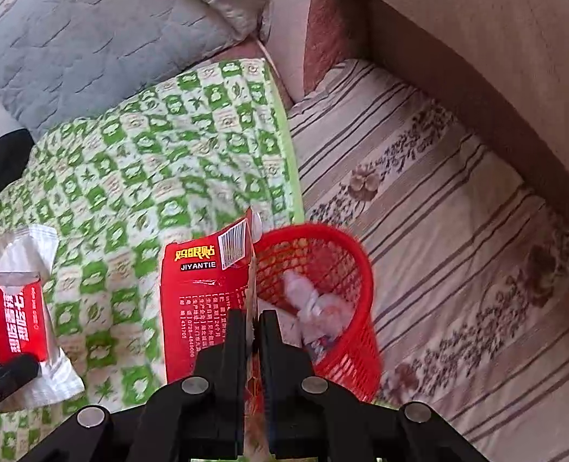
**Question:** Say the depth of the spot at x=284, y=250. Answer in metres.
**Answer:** Around 0.386 metres.

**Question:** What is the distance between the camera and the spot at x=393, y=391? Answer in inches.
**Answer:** 13.8 inches from the camera.

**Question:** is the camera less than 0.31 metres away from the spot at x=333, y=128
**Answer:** No

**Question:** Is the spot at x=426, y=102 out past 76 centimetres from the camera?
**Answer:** No

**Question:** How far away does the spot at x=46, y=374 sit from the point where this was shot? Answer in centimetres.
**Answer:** The camera is 15.9 centimetres from the spot at x=46, y=374.

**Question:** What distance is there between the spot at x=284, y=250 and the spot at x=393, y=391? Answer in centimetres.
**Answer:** My estimate is 21.5 centimetres.

